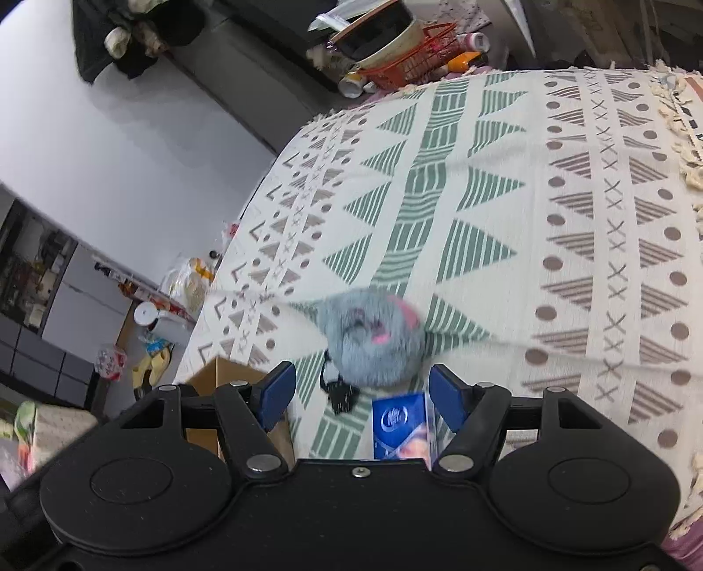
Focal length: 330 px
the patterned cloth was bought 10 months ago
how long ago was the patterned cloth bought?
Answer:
10 months ago
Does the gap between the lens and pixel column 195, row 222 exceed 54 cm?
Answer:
yep
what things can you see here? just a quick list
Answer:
patterned cloth, fluffy grey-blue item, blue packet, brown box, red basket, black gripper
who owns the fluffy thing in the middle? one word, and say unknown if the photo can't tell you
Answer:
unknown
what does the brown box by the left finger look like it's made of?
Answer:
it looks like it's made of cardboard.
